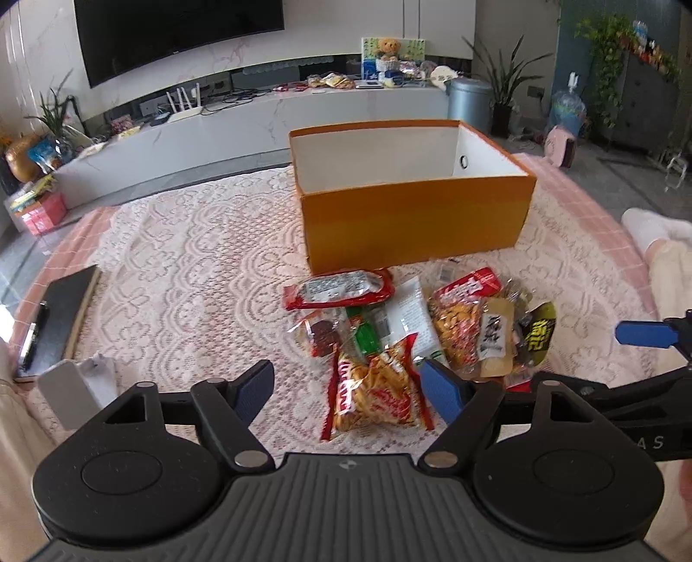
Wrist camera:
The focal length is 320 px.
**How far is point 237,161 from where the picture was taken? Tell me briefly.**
Point 237,161 has a depth from the camera of 159.2 cm.

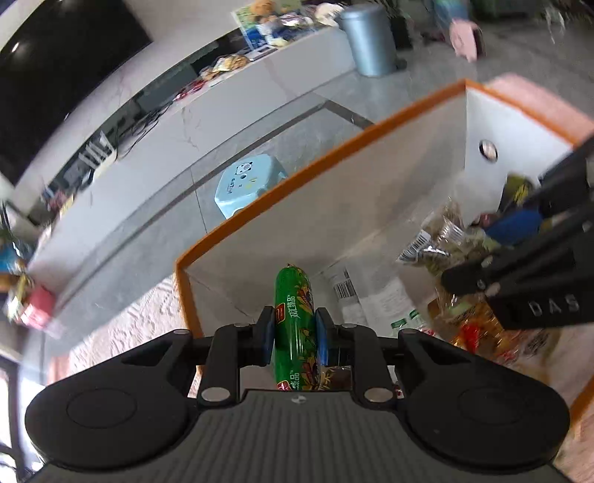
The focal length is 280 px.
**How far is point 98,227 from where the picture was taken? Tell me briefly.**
Point 98,227 has a depth from the camera of 130.9 cm.

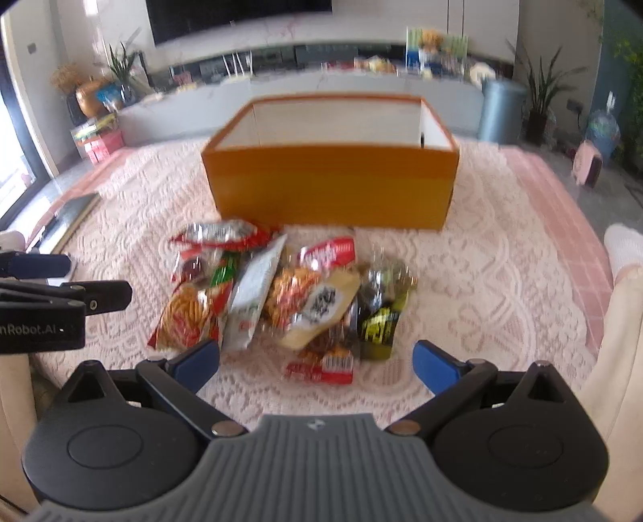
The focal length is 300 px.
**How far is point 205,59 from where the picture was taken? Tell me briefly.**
Point 205,59 has a depth from the camera of 156.5 cm.

